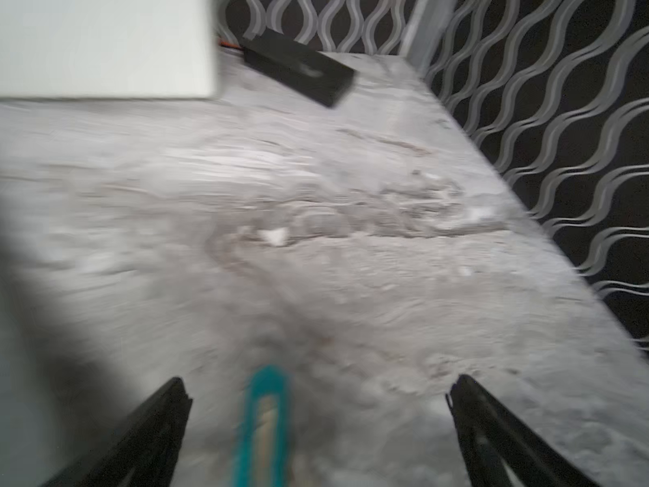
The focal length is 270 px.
Query: From the wrist camera, does the white box located at [71, 46] show up left or right of the gripper? Use a full sentence.
Result: To line up with the white box located at [71, 46], the gripper must shift left.
Query: What is the depth value of the white box located at [71, 46]? Use a full sentence.
Result: The camera is separated from the white box located at [71, 46] by 235 millimetres.
Query: In the camera on the hand, the white box located at [71, 46] is how much up or down from the gripper center line? Use a full sentence.
Result: Aligning the fingers with the white box located at [71, 46], as seen in the wrist camera, takes a vertical move of 124 millimetres up.
